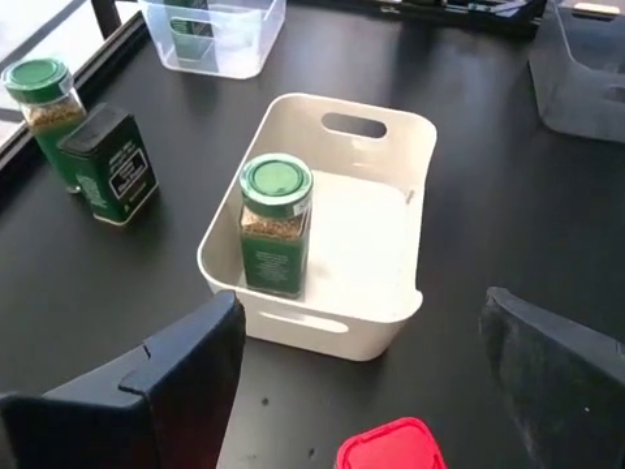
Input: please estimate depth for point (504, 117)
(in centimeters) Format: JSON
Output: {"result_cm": 49.5}
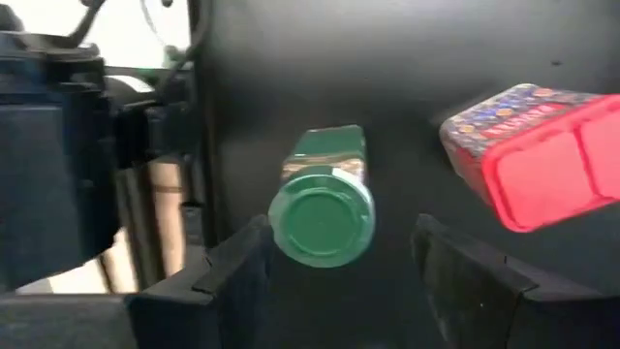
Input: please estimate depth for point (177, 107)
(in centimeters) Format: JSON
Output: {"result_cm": 20.7}
